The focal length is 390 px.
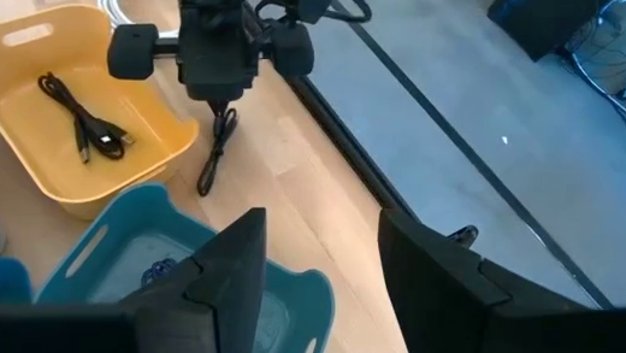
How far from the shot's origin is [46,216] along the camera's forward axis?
0.354 metres

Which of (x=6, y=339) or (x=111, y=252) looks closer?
(x=6, y=339)

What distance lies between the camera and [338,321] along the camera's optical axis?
41.1 centimetres

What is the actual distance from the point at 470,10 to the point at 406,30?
62.5cm

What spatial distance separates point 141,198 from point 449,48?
2.217m

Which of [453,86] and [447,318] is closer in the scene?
[447,318]

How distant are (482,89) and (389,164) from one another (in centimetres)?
85.4

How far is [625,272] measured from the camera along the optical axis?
6.057 feet

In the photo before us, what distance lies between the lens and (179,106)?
0.459 metres

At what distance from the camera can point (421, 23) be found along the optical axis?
2.236 meters

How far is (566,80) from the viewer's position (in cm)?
246.1

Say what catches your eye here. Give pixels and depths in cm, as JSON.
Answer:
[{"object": "teal bin", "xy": [112, 259], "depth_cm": 34.7}, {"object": "yellow bin", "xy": [48, 172], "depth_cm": 37.0}]

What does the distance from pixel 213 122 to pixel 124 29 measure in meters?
0.148

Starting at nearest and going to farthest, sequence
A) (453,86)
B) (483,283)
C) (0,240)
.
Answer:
(483,283)
(0,240)
(453,86)

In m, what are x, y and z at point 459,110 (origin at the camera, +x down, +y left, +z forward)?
(-0.333, -0.728, 1.984)

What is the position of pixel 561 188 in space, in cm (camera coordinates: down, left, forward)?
(5.6, -120.6, 197.0)

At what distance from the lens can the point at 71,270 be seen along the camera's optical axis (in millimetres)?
288

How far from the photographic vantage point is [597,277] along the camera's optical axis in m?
1.771
